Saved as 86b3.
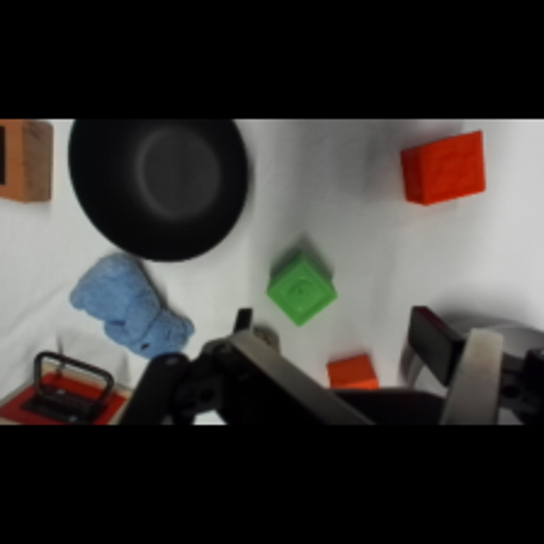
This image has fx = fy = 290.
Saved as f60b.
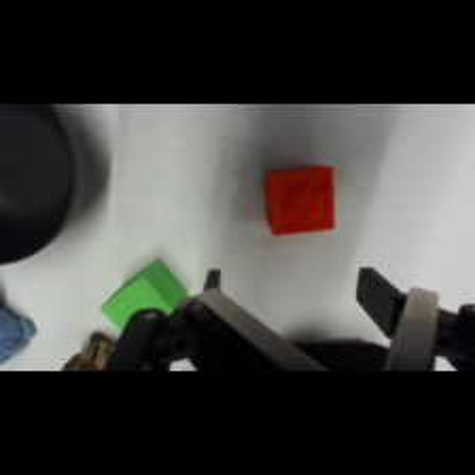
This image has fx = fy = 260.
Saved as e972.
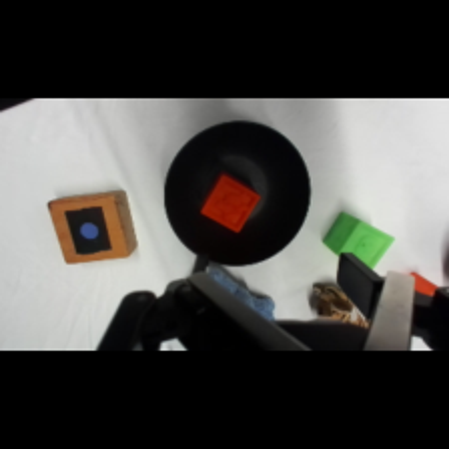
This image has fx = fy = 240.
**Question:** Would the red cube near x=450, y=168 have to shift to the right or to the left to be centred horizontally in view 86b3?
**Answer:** left

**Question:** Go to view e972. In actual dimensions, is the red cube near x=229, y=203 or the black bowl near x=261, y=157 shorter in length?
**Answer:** red cube

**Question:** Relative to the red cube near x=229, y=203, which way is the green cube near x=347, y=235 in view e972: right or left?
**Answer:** right

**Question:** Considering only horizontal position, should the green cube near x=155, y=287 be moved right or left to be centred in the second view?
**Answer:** right

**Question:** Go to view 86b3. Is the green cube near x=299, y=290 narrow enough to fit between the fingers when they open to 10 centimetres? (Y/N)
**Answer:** Y

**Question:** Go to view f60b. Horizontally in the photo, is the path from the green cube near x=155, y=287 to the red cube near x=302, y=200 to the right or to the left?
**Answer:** right

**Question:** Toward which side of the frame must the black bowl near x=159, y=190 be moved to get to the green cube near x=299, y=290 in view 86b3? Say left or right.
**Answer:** right

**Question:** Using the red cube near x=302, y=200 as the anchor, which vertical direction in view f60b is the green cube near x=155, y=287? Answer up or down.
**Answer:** down

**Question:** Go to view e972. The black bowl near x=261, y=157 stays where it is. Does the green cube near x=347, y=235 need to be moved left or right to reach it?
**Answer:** left

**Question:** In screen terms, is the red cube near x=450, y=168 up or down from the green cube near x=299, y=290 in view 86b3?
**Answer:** up

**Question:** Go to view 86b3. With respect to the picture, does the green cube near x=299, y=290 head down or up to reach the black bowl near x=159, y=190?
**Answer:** up

